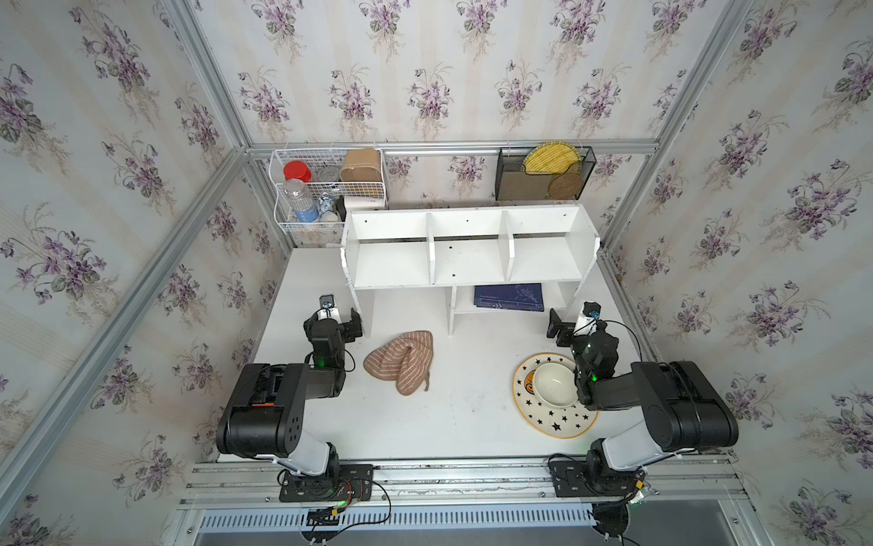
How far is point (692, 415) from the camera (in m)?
0.46
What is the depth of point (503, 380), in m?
0.90
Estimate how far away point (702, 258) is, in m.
0.88
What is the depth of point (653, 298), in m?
1.05
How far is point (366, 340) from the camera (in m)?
0.98
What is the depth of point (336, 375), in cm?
70.5
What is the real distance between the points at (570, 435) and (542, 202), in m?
0.73
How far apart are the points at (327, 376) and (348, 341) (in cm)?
20.9
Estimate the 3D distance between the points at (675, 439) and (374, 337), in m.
0.74
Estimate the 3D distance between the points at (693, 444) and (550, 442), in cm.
39.9
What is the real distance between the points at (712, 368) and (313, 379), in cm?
93.8
